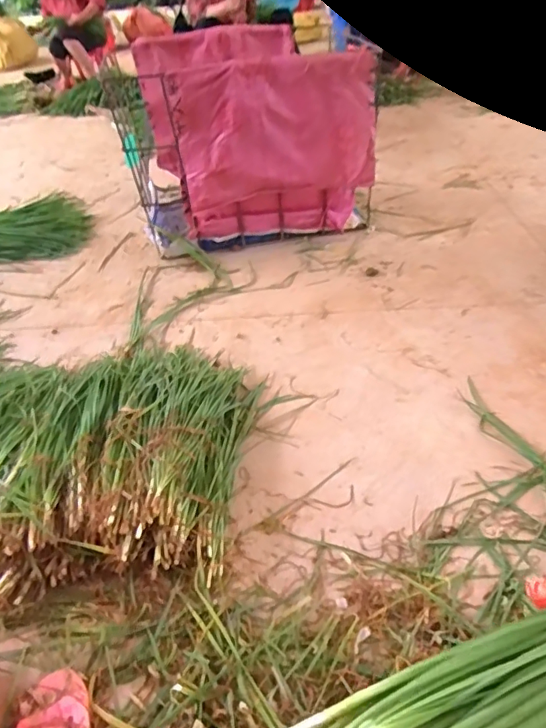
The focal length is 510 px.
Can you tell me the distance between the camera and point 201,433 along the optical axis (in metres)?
1.006

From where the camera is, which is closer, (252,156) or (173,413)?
(173,413)

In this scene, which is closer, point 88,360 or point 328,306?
point 88,360

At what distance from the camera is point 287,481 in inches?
39.71

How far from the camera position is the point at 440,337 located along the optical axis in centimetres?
131.8

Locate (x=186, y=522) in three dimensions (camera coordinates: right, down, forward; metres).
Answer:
(-0.149, 0.272, 0.877)

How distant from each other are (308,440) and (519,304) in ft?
2.541

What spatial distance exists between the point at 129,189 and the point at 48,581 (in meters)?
1.765

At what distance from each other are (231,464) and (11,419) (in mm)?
506

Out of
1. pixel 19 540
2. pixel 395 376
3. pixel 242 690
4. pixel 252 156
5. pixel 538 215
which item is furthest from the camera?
pixel 538 215

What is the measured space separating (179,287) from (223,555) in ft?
3.043

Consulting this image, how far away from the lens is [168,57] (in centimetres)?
182.8

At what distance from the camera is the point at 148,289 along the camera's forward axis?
1587 millimetres

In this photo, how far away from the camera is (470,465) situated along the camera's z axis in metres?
1.006

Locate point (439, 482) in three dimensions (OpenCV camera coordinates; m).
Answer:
(0.318, 0.227, 0.978)

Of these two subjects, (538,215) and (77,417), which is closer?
(77,417)

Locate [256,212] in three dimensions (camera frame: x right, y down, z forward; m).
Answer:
(-0.056, -0.506, 1.704)

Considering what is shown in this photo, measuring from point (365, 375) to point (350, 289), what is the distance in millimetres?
390

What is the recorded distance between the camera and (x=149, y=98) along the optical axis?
1.867 meters

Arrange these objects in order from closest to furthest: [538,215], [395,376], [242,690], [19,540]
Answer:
1. [242,690]
2. [19,540]
3. [395,376]
4. [538,215]

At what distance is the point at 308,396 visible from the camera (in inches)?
46.90

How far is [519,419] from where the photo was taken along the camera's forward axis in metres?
1.100

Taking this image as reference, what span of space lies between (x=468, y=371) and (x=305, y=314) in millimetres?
471
